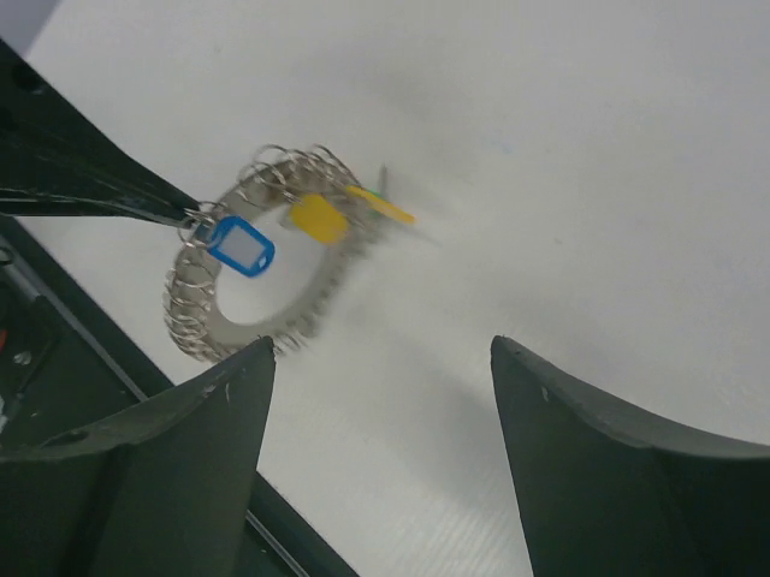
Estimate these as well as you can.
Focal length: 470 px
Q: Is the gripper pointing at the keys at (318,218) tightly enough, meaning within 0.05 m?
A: no
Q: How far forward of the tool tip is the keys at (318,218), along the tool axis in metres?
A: 0.121 m
